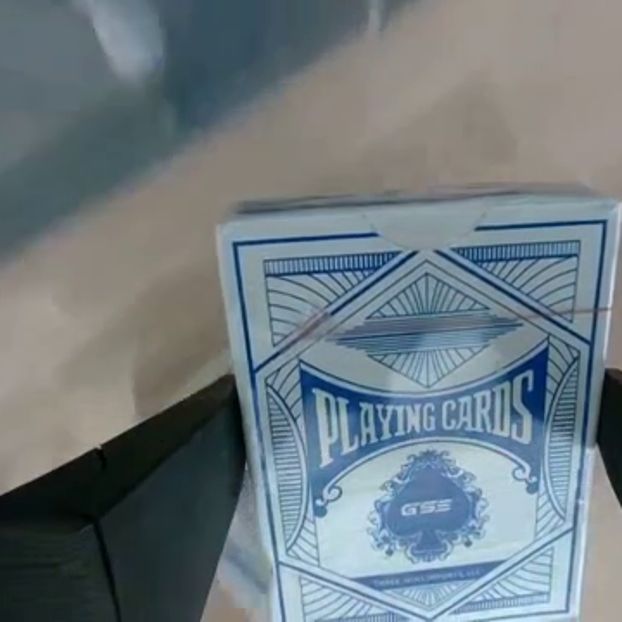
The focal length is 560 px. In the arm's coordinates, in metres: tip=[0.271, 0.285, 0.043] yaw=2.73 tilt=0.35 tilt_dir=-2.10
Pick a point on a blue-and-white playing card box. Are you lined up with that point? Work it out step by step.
Blue-and-white playing card box: at (420, 415)
Where the gripper would land: (434, 402)
Error right in the image ≈ -0.004 m
Error up in the image ≈ 0.000 m
Image right, in the arm's axes = (cos(yaw), sin(yaw)) = (cos(2.73), sin(2.73)) = (-0.916, 0.400)
Image up, in the arm's axes = (-sin(yaw), cos(yaw)) = (-0.400, -0.916)
Move = error right × image right + error up × image up = -0.004 × (-0.916, 0.400) + 0.000 × (-0.400, -0.916) = (0.004, -0.002) m
Target = tip + move = (0.271, 0.285) + (0.004, -0.002) = (0.275, 0.283) m
Length of the move = √(0.004² + (-0.002)²) = 0.004 m
Lined up (within 0.02 m)? 0.004 < 0.02, so yes
